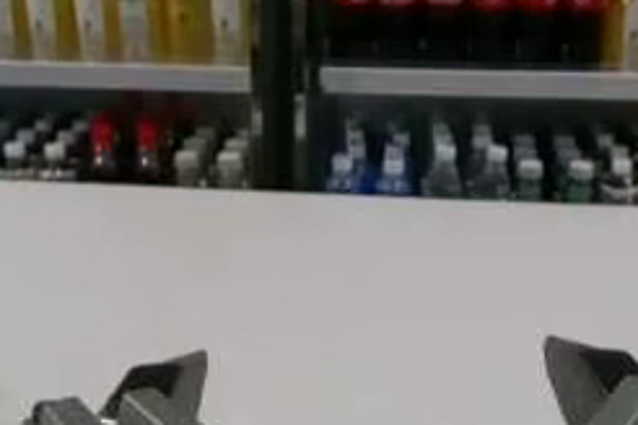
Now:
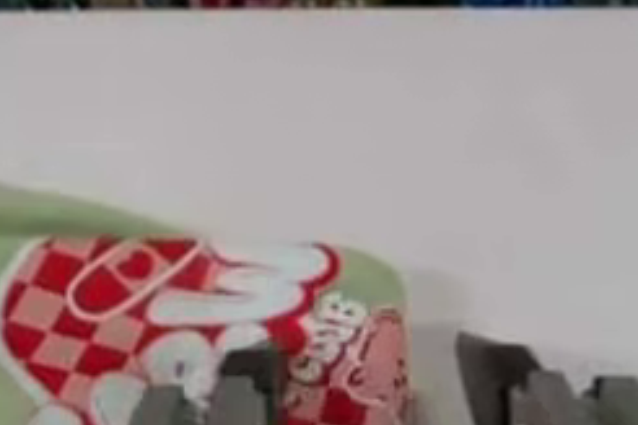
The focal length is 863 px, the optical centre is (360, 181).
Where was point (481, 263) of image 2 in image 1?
[182, 339]
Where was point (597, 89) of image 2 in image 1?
[310, 243]
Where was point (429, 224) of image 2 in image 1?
[158, 317]
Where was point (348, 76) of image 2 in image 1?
[141, 228]
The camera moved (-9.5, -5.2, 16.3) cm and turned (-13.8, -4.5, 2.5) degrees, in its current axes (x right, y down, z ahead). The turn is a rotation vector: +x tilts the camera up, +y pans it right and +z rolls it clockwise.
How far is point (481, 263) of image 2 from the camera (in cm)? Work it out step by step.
Same point in image 1: (182, 339)
Lens distortion: small
Without the rotation = (182, 339) rotated by (13.8, 4.5, -2.5) degrees = (256, 135)
Shift in x = 256 - 481 = -225 px
Pixels from centre = 256 - 360 = -104 px
Depth = (focal length * move right - pixels from centre * move ahead) / shift = (863 * (-9.5) - (-104) * 16.3) / (-225) = (-8198.5 - (-1695.2)) / (-225) = -6503.3 / (-225) = 28.9 cm
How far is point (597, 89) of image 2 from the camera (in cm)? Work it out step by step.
Same point in image 1: (310, 243)
Lens distortion: small
Without the rotation = (310, 243) rotated by (13.8, 4.5, -2.5) degrees = (376, 34)
Shift in x = 376 - 597 = -221 px
Pixels from centre = 376 - 360 = 16 px
Depth = (focal length * move right - pixels from centre * move ahead) / shift = (863 * (-9.5) - 16 * 16.3) / (-221) = (-8198.5 - 260.8) / (-221) = -8459.3 / (-221) = 38.3 cm
